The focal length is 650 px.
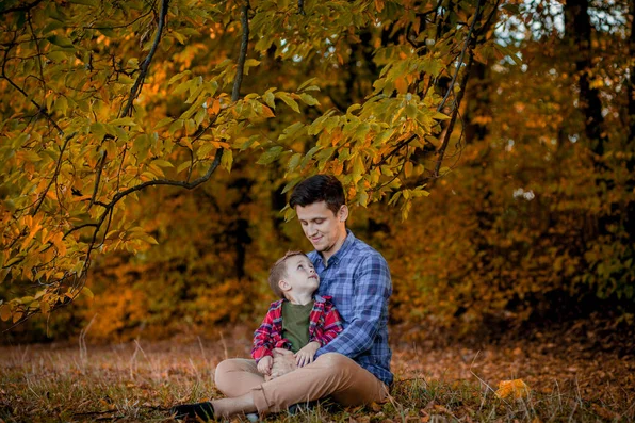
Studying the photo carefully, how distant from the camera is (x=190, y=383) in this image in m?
4.75

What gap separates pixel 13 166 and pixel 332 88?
6.57m

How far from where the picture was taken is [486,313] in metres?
9.10

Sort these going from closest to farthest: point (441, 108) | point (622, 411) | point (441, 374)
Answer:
point (622, 411) < point (441, 108) < point (441, 374)

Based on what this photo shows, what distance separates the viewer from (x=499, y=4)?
13.9 ft

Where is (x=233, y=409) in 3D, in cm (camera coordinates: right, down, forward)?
(-40, 96, 314)

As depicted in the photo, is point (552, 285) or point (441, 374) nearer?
point (441, 374)

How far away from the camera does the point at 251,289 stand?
435 inches

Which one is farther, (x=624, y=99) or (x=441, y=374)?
(x=624, y=99)

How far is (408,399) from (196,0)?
2783 mm

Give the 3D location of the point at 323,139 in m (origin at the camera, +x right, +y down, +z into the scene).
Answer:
(0.03, -0.41, 3.71)

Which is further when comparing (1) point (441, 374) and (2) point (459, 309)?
(2) point (459, 309)

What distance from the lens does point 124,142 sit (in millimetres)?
3377

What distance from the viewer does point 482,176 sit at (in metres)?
8.10

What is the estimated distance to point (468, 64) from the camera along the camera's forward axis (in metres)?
4.62

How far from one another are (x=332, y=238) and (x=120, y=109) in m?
1.54

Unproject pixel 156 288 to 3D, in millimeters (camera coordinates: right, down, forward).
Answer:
(-2791, 1327, 11228)

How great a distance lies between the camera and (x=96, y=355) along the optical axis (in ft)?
28.9

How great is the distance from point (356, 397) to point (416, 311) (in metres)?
5.66

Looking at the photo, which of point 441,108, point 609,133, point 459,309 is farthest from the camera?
point 459,309

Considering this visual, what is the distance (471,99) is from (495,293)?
8.37ft

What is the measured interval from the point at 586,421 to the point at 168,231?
894 cm

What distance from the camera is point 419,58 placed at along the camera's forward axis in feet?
13.3
